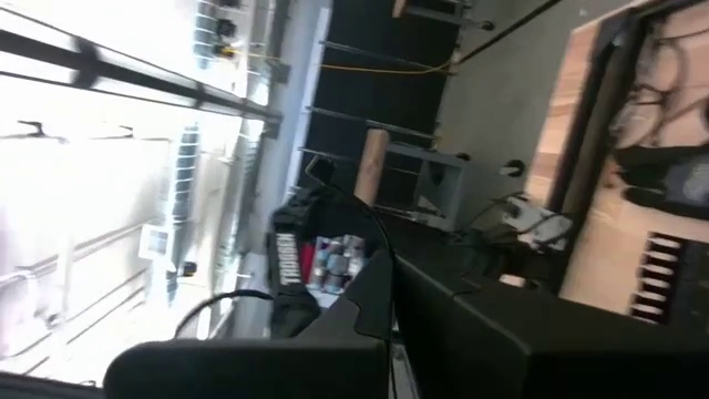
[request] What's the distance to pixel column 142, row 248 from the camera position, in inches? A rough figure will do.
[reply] roughly 147 in
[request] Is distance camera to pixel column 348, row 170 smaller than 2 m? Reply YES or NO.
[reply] NO
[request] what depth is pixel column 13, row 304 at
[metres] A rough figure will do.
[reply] roughly 2.46 m
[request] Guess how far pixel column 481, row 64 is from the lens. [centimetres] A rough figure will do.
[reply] roughly 364 cm
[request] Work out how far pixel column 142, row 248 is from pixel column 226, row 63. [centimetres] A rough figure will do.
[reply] roughly 228 cm
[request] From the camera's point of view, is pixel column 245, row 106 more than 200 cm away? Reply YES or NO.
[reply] YES
